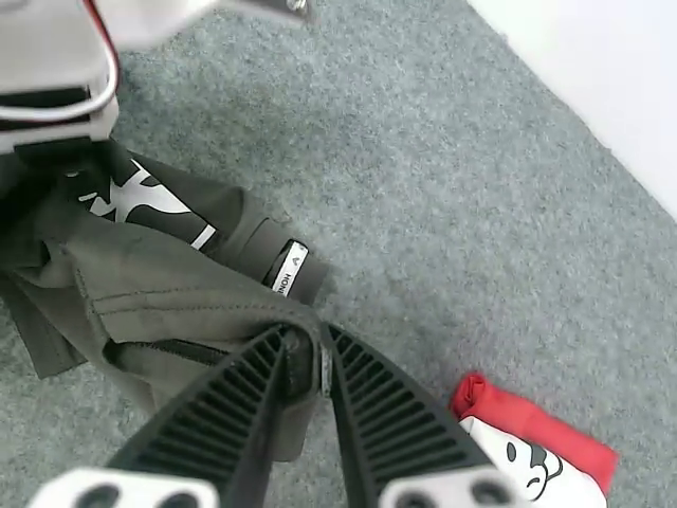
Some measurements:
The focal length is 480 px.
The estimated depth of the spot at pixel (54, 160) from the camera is 7.3 inches.
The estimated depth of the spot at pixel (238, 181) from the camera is 12.1 inches.
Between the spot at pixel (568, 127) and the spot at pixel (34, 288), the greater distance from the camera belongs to the spot at pixel (568, 127).
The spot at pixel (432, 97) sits 14.9 inches from the camera.
